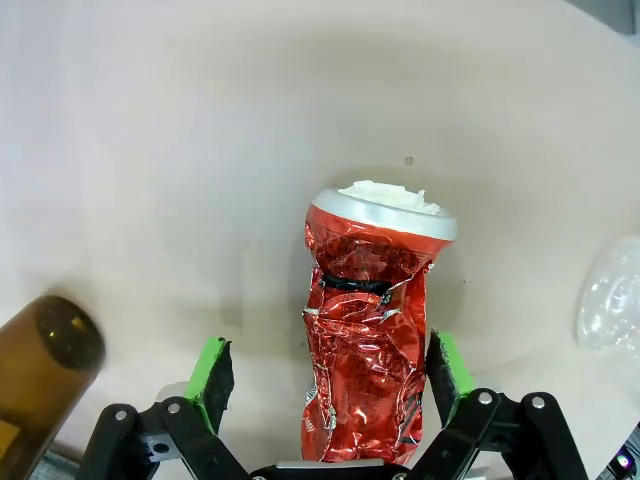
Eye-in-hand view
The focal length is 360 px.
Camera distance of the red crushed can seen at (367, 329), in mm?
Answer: 120
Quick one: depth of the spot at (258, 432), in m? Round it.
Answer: 0.19
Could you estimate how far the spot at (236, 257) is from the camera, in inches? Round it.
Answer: 6
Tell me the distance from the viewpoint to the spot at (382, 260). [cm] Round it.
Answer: 11
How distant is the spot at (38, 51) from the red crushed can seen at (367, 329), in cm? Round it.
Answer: 19
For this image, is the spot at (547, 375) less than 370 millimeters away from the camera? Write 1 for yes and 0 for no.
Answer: 1
